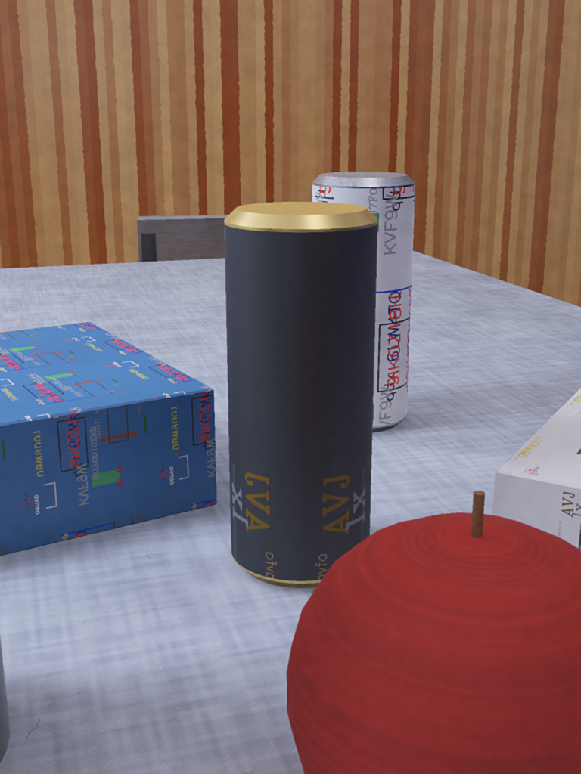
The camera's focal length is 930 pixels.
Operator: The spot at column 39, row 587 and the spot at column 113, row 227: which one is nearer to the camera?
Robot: the spot at column 39, row 587
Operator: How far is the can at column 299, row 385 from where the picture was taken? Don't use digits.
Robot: thirty-one centimetres
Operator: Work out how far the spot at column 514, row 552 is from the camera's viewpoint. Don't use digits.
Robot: twenty centimetres
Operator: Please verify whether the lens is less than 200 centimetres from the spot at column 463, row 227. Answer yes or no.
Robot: no
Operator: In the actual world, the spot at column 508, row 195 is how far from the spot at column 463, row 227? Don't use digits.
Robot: twenty-two centimetres
